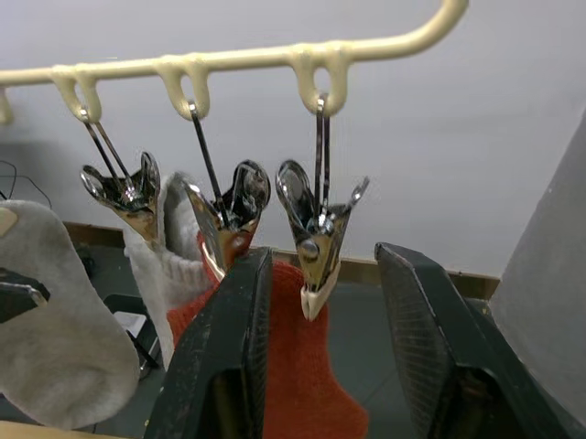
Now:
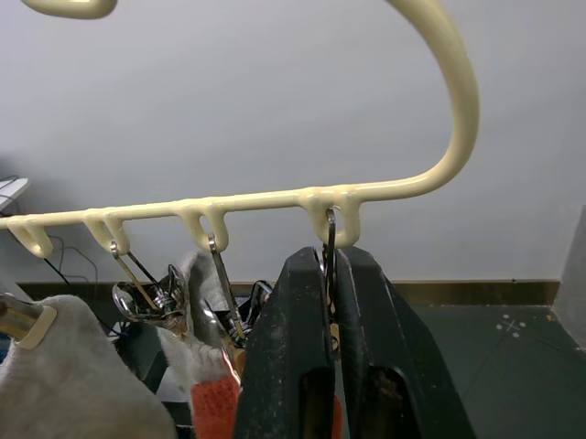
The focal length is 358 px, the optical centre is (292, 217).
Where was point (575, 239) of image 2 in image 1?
[520, 242]
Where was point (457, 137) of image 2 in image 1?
moved
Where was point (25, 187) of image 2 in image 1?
out of view
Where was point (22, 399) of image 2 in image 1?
out of view
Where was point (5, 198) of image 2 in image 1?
out of view
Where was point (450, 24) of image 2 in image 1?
out of view
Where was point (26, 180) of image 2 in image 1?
out of view
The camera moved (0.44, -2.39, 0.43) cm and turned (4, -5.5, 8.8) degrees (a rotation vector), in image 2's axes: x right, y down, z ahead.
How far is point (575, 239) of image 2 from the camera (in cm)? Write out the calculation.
Match in image 1: (520, 242)
Lens distortion: small
Corrected for the turn = (520, 242) rotated by (-4, 5.5, -8.8) degrees = (576, 229)
Disparity in y = 229 - 239 = -10 px
Pixels from centre = 229 - 217 = 12 px
Depth = (focal length * move down - pixels from centre * move ahead) / disparity = (358 * (-2.39) - 12 * 0.43) / (-10) = (-855.62 - 5.16) / (-10) = -860.78 / (-10) = 86.1 cm
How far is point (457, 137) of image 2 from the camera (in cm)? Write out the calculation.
Match in image 1: it moved, so can't triangulate
Depth ~ 8.8 cm
